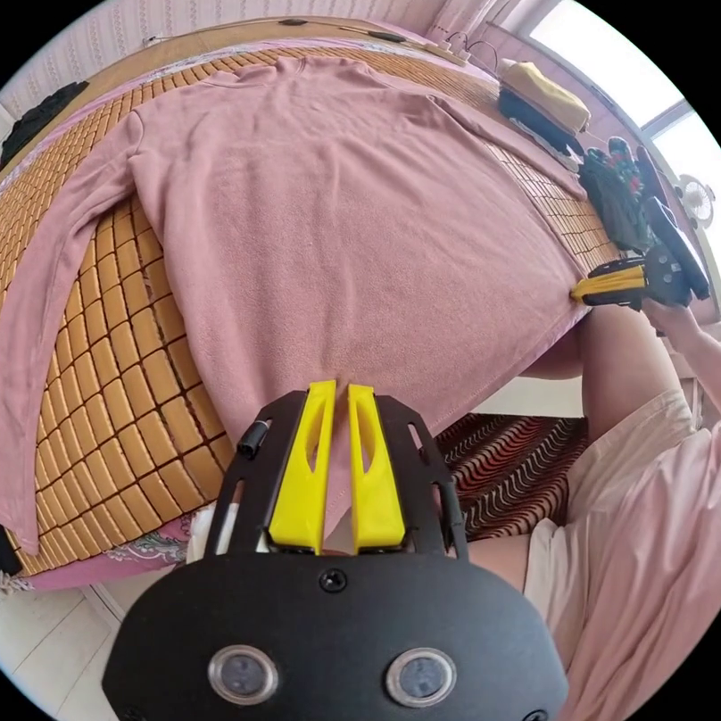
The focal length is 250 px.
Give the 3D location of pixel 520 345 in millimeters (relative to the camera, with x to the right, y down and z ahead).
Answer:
(150, -16, 210)

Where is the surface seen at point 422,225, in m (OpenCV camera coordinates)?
(0.056, -0.122, 0.206)

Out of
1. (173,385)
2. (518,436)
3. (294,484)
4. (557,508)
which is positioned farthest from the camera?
(518,436)

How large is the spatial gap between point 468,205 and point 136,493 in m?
0.40

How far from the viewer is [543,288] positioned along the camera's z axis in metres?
0.24

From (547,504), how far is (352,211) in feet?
1.15

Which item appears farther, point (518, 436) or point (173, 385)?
point (518, 436)

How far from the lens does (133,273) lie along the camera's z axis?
144mm

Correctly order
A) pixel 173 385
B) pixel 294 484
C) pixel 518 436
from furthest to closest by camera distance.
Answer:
pixel 518 436 > pixel 173 385 > pixel 294 484

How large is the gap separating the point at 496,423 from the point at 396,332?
0.38 m

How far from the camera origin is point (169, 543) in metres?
0.13

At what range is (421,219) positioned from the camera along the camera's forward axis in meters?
0.21

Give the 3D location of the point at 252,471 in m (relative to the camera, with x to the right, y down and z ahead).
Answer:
(-0.034, 0.035, 0.070)

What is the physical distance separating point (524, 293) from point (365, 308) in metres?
0.18

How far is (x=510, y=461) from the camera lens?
0.31m

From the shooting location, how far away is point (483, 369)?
7.59 inches

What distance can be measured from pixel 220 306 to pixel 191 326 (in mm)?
23

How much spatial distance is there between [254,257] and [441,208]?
0.18 m

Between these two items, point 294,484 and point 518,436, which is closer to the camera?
point 294,484

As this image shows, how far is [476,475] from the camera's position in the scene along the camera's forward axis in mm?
328

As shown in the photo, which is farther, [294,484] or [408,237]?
[408,237]

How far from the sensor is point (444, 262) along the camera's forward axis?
202 mm

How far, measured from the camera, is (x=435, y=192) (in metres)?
0.23
